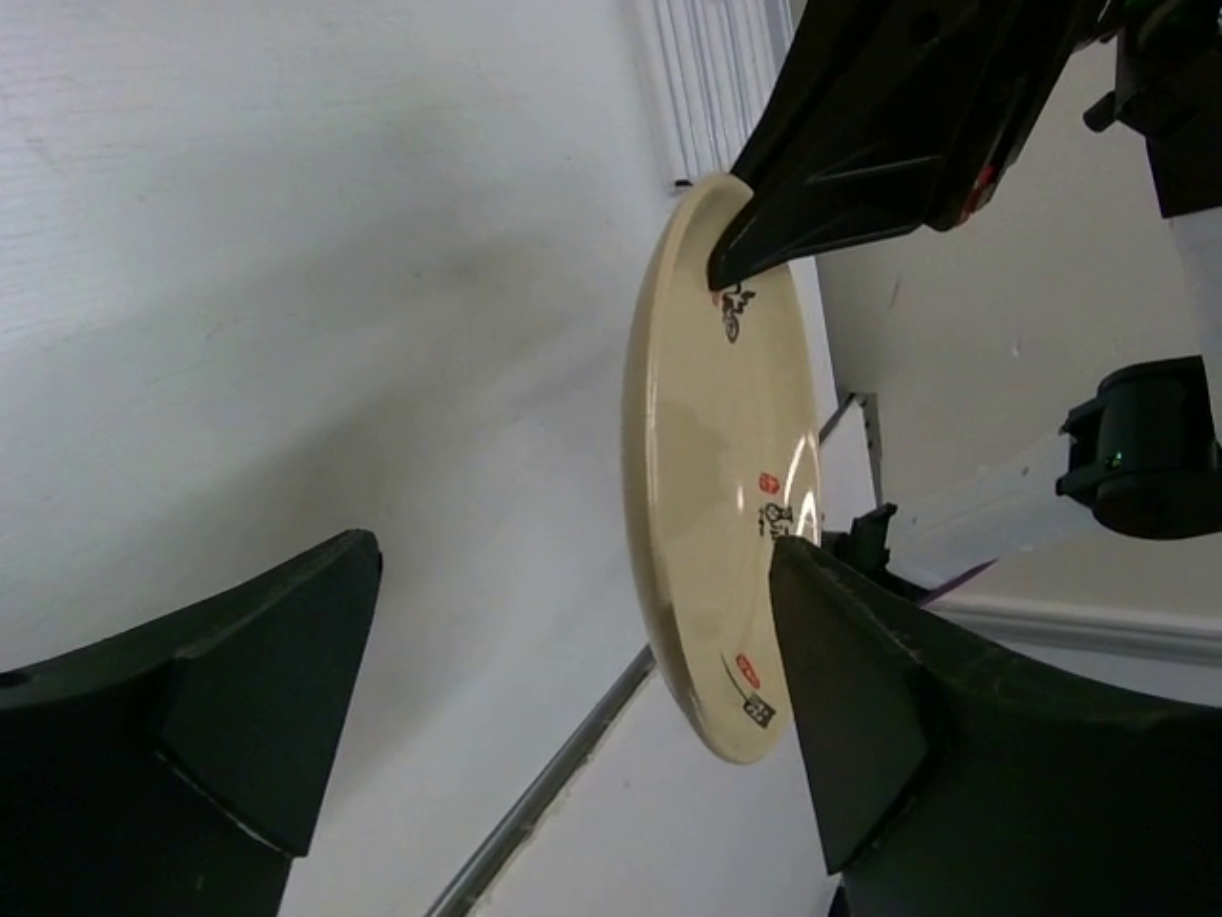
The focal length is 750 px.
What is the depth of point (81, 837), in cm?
6.7
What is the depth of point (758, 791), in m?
0.714
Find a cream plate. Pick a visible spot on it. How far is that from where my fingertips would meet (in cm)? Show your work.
Where the fingertips would meet: at (569, 550), depth ~ 14.9 cm
Cream plate: at (707, 478), depth ~ 21.0 cm
Forward = object depth - fingertip depth = 21.0 - 14.9 = 6.1 cm
Right of the fingertips ~ 3.6 cm
Down from the fingertips ~ -1.3 cm
Straight-line distance = sqrt(forward**2 + right**2 + down**2) = sqrt(6.1**2 + 3.6**2 + (-1.3)**2) = 7.2 cm
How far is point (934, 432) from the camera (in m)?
0.958
